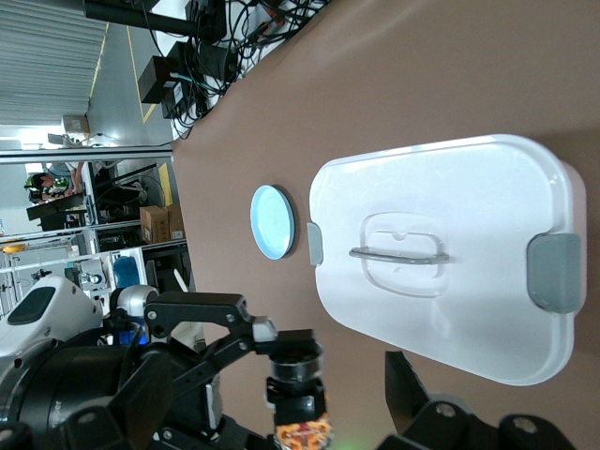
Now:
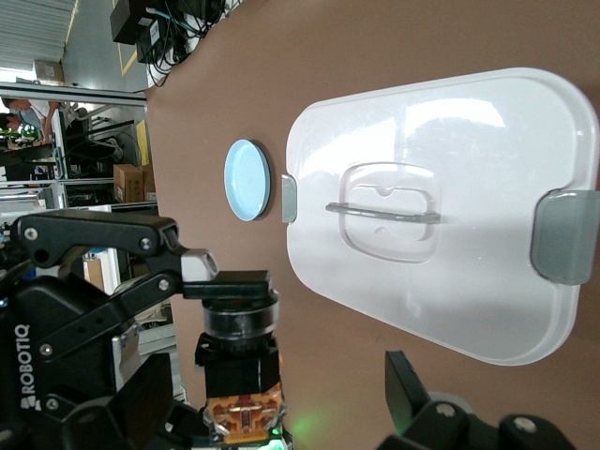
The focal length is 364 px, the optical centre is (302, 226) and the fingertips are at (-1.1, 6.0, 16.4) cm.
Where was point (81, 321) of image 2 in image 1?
[187, 374]
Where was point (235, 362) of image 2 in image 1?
[295, 399]
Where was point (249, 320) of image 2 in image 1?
[303, 368]
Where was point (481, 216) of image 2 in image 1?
[483, 256]
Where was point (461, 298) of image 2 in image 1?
[474, 327]
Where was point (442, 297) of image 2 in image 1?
[457, 327]
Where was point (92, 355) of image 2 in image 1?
[192, 398]
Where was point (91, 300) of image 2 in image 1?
[189, 358]
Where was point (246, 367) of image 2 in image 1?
[303, 402]
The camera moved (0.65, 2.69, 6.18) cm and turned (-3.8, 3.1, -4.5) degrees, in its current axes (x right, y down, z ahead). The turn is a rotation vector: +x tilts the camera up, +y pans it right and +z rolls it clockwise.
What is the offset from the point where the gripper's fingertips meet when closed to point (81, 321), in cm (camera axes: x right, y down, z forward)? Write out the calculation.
Same point in image 1: (187, 374)
Lens distortion: small
Corrected for the turn = (187, 374) rotated by (3.8, -3.1, 4.5) degrees = (158, 339)
Disparity in x = 158 − 81 = 77 px
Pixels from centre = 158 − 302 = -144 px
Depth = (focal length × move right − pixels from centre × move ahead) / disparity = (364 × 0.65 − (-144) × 6.18) / 77 = (236.6 − (-889.92)) / 77 = 1126.52 / 77 = 14.6 cm
Right of the camera = (x − centre x) × depth / focal length = (81 − 302) × 14.6 / 364 = -8.9 cm
Down from the camera = (y − centre y) × depth / focal length = (321 − 226) × 14.6 / 364 = 3.8 cm
From the fingertips = (right, down, depth) − fingertips = (-8.9, 3.8, 14.6) − (-1.1, 6.0, 16.4) = (-7.8, -2.2, -1.8) cm
Between the fingers? no
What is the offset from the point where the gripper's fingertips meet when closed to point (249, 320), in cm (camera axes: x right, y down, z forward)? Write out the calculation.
Same point in image 1: (303, 368)
Lens distortion: small
Corrected for the turn = (303, 368) rotated by (3.8, -3.1, 4.5) degrees = (274, 340)
Disparity in x = 274 − 249 = 25 px
Pixels from centre = 274 − 302 = -28 px
Depth = (focal length × move right − pixels from centre × move ahead) / disparity = (364 × 0.65 − (-28) × 6.18) / 25 = (236.6 − (-173.04)) / 25 = 409.64 / 25 = 16.4 cm
Right of the camera = (x − centre x) × depth / focal length = (249 − 302) × 16.4 / 364 = -2.4 cm
Down from the camera = (y − centre y) × depth / focal length = (320 − 226) × 16.4 / 364 = 4.2 cm
From the fingertips = (right, down, depth) − fingertips = (-2.4, 4.2, 16.4) − (-1.1, 6.0, 16.4) = (-1.3, -1.8, 0.0) cm
Between the fingers? maybe
